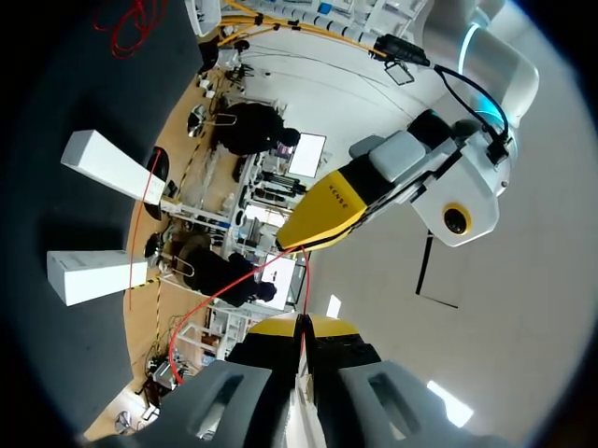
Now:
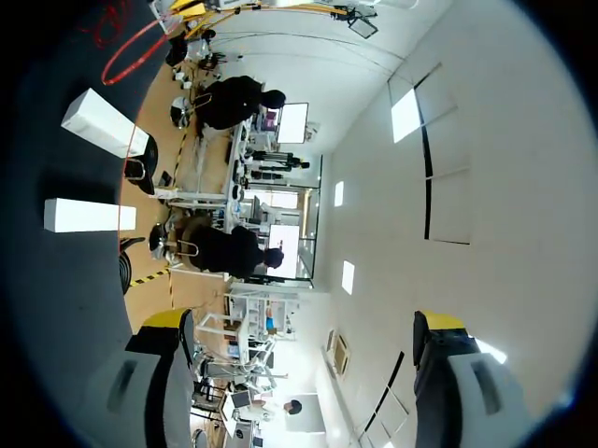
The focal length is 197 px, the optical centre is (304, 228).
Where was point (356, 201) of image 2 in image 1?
[354, 241]
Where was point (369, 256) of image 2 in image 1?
[357, 296]
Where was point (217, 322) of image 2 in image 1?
[196, 333]
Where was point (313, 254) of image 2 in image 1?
[301, 280]
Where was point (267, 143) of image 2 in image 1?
[276, 164]
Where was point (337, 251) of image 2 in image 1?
[326, 285]
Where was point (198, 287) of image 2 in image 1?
[184, 297]
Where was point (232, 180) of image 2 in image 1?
[237, 205]
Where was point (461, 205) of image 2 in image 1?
[456, 270]
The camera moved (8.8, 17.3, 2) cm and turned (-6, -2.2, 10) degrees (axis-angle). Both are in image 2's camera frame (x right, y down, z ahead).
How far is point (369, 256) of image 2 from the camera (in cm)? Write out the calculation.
In image 1: (357, 296)
Lens distortion: small
Without the rotation = (357, 296) rotated by (6, 2.2, -10) degrees = (373, 264)
Disparity in y = 264 - 256 = 8 px, too small to triangulate
Depth: about 293.0 cm
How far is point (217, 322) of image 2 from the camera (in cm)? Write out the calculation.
In image 1: (196, 333)
Lens distortion: too large to triangulate
Depth: about 344.1 cm
